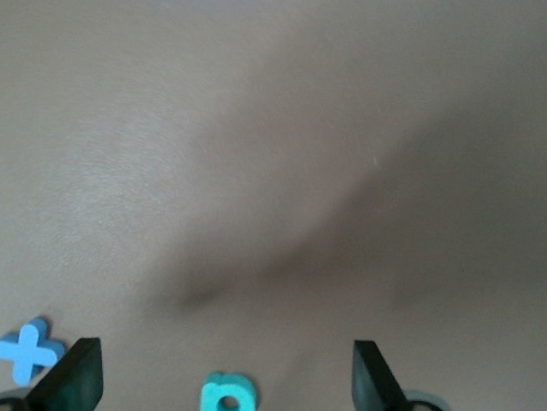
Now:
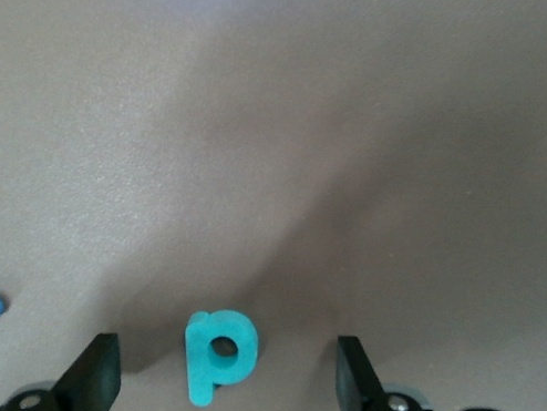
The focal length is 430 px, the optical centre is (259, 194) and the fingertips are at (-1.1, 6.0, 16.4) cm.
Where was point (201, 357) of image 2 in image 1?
[212, 409]
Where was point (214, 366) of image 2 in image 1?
out of view
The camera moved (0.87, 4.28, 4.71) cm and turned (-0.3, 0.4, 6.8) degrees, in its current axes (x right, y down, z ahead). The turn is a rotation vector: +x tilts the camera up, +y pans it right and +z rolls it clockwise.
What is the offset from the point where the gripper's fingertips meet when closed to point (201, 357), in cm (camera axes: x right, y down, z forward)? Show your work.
In image 1: (212, 409)
Lens distortion: small
With the camera's turn undone = (212, 409) rotated by (0.3, -0.4, -6.8) degrees = (235, 411)
Shift in y = 411 - 357 = 54 px
Pixels from centre = 411 - 194 = 217 px
Depth = (focal length × move down - pixels from centre × move ahead) / shift = (430 × 4.28 - 217 × 4.71) / 54 = (1840.4 - 1022.07) / 54 = 818.33 / 54 = 15.2 cm
Right of the camera = (x - centre x) × depth / focal length = (201 - 259) × 15.2 / 430 = -2.1 cm
Down from the camera = (y - centre y) × depth / focal length = (357 - 194) × 15.2 / 430 = 5.8 cm
Offset = (right, down, depth) - fingertips = (-2.1, 5.8, 15.2) - (-1.1, 6.0, 16.4) = (-1.0, -0.2, -1.2) cm
Between the fingers? yes
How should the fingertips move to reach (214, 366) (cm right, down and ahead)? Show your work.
In image 1: out of view, so can't triangulate
Depth by eye ≈ 14.5 cm
Right of the camera = (x - centre x) × depth / focal length = (214 - 259) × 14.5 / 430 = -1.5 cm
Down from the camera = (y - centre y) × depth / focal length = (366 - 194) × 14.5 / 430 = 5.8 cm
Offset = (right, down, depth) - fingertips = (-1.5, 5.8, 14.5) - (-1.1, 6.0, 16.4) = (-0.4, -0.2, -1.9) cm
Between the fingers? yes
